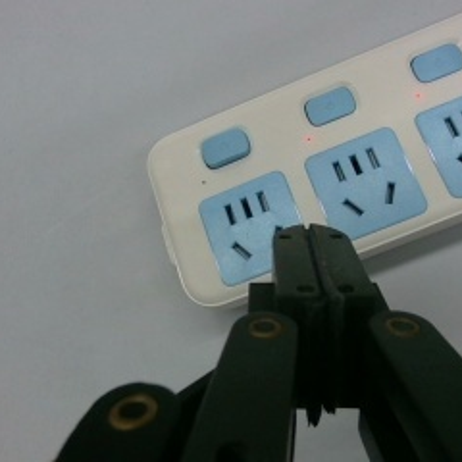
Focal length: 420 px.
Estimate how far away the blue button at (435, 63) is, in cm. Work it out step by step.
Physical span ≈ 1.8 cm
Endpoints: (413, 72), (460, 54)
Span in the image = √((460 − 413)² + (72 − 54)²) = 50 px
Distance from the camera = focal length × physical span ÷ span in the image = 420 × 1.8 ÷ 50 = 15.1 cm
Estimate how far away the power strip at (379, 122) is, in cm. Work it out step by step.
Physical span ≈ 7.1 cm
Endpoints: (354, 58), (422, 234)
Span in the image = √((422 − 354)² + (234 − 58)²) = 189 px
Distance from the camera = focal length × physical span ÷ span in the image = 420 × 7.1 ÷ 189 = 15.8 cm
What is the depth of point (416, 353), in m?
0.065
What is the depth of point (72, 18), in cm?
22.3
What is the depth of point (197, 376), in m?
0.173
